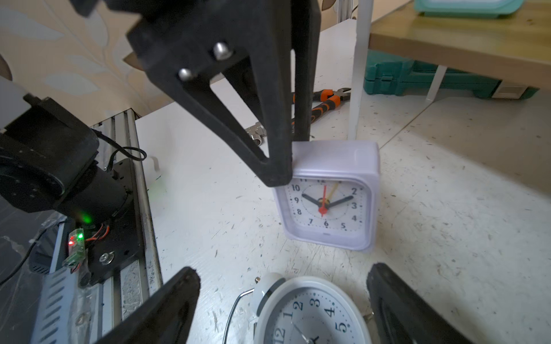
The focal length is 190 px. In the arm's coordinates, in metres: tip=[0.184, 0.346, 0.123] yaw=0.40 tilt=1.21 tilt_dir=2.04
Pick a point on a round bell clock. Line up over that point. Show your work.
Round bell clock: at (309, 315)
Where the gripper would land: (297, 306)
Gap right in the image ≈ 0.009 m
Gap up in the image ≈ -0.005 m
Image right, in the arm's axes = (cos(yaw), sin(yaw)) = (cos(0.40), sin(0.40)) = (0.921, 0.389)
Image up, in the arm's axes = (-sin(yaw), cos(yaw)) = (-0.389, 0.921)
Move = gap right · image right + gap up · image up = 0.009 · (0.921, 0.389) + (-0.005) · (-0.389, 0.921) = (0.010, -0.001) m
New position = tip + move = (0.184, 0.346) + (0.010, -0.001) = (0.194, 0.345) m
Length of the move = √(0.010² + (-0.001)²) = 0.010 m
Already lined up (within 0.02 m)? 0.010 < 0.02, so yes
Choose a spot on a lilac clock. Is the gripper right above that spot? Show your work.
Lilac clock: at (330, 202)
Where the gripper would land: (297, 306)
Gap right in the image ≈ 0.030 m
Gap up in the image ≈ 0.038 m
Image right, in the arm's axes = (cos(yaw), sin(yaw)) = (cos(0.40), sin(0.40)) = (0.921, 0.389)
Image up, in the arm's axes = (-sin(yaw), cos(yaw)) = (-0.389, 0.921)
Move = gap right · image right + gap up · image up = 0.030 · (0.921, 0.389) + 0.038 · (-0.389, 0.921) = (0.013, 0.047) m
New position = tip + move = (0.184, 0.346) + (0.013, 0.047) = (0.197, 0.393) m
Length of the move = √(0.013² + 0.047²) = 0.049 m
Lined up (within 0.02 m)? 0.049 ≥ 0.02, so no
